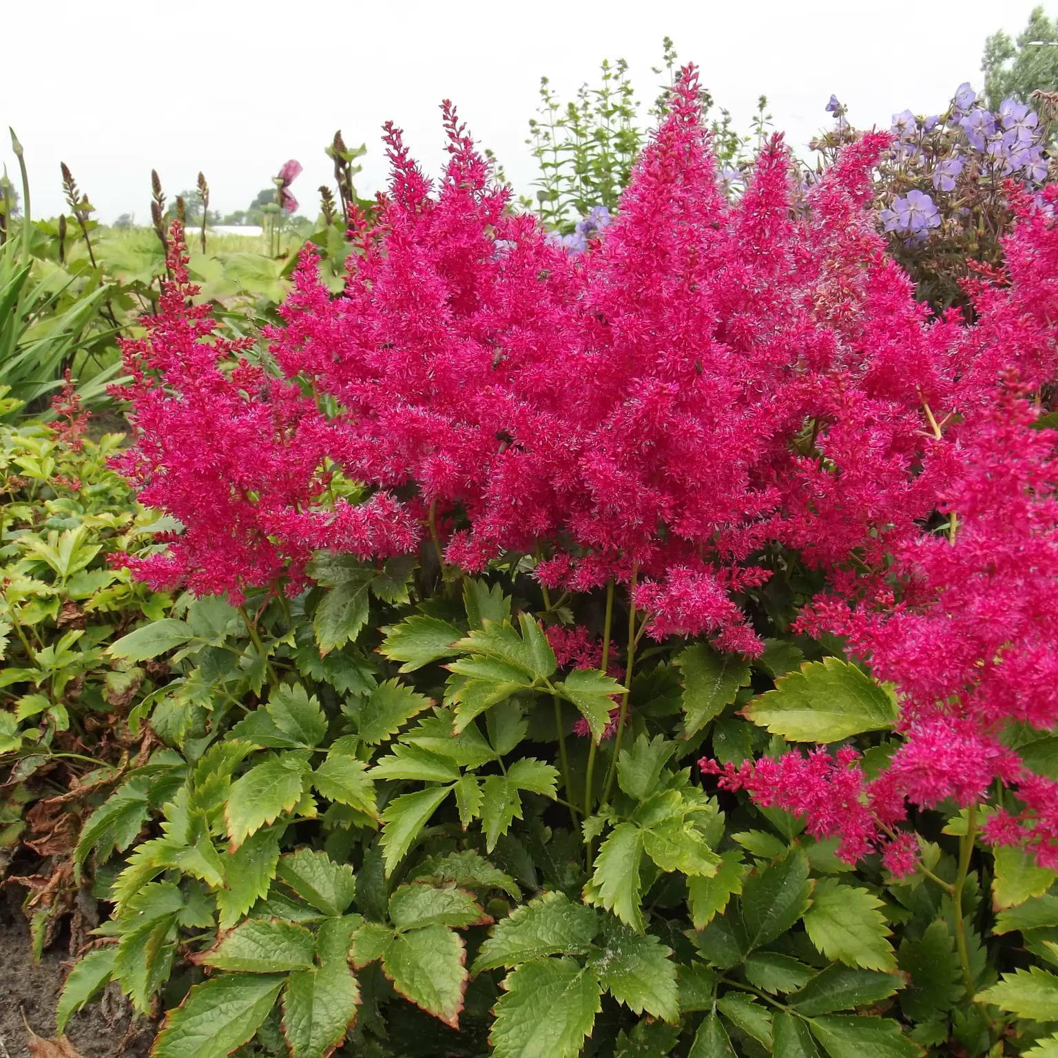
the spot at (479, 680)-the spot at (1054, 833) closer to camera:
The spot at (1054, 833)
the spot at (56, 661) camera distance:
84.0 cm
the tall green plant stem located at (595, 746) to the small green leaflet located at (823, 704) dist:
11.6 cm
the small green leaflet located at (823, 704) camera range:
59.9 cm
